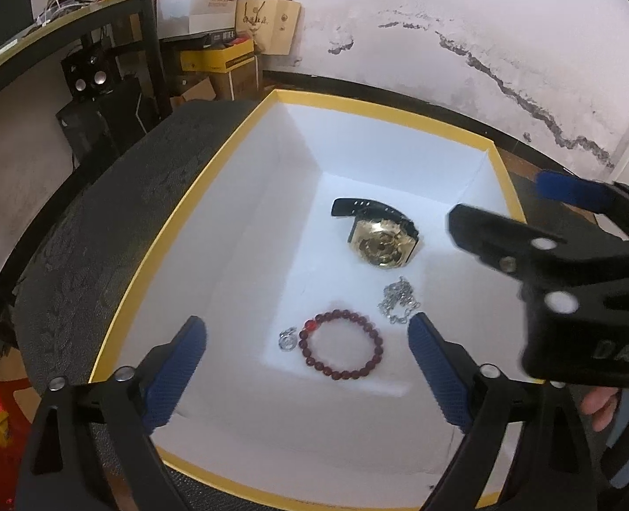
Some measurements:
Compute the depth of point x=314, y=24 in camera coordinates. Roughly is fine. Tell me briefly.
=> From where the picture was taken, point x=314, y=24 is about 106 centimeters away.
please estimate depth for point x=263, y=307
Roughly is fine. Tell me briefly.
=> In this image, the depth of point x=263, y=307 is roughly 23 centimeters.
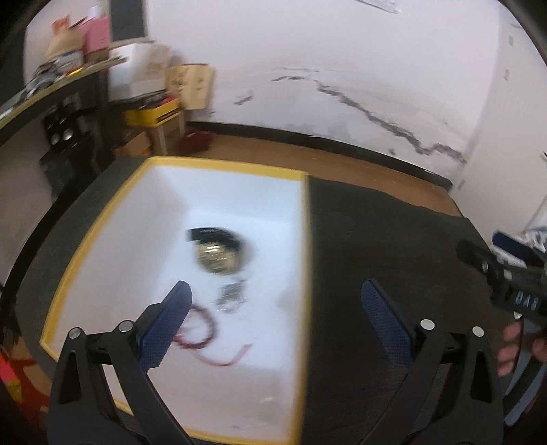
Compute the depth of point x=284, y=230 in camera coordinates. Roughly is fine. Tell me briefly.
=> From where the picture was taken, point x=284, y=230 is about 34 centimeters away.
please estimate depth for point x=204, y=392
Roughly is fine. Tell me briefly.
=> In this image, the depth of point x=204, y=392 is roughly 17 centimeters.
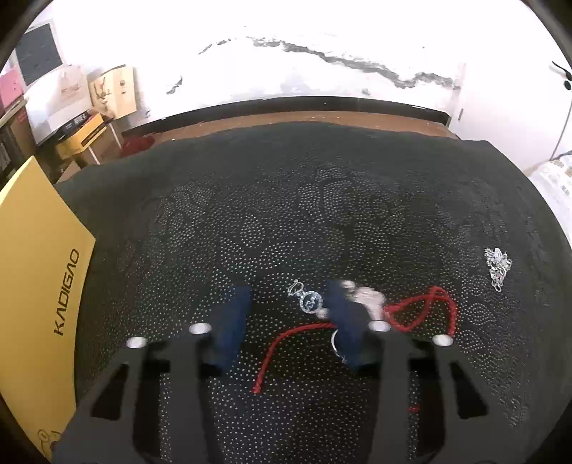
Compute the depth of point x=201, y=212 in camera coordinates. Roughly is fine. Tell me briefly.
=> From where the picture was taken, point x=201, y=212 is about 17 centimeters away.
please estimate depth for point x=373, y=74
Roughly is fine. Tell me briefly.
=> In this image, the depth of point x=373, y=74 is roughly 105 centimeters.
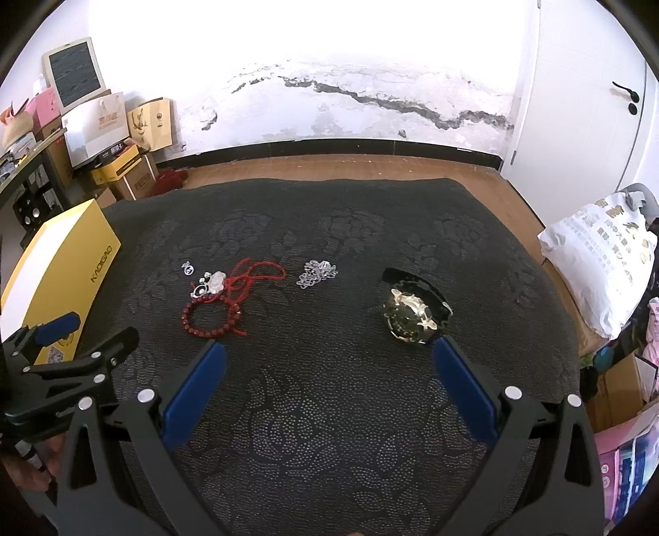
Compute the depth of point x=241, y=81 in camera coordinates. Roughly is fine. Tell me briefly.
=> From where the picture was taken, point x=241, y=81 is about 110 centimeters away.
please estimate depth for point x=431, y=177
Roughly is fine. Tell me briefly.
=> In this image, the depth of point x=431, y=177 is roughly 129 centimeters.
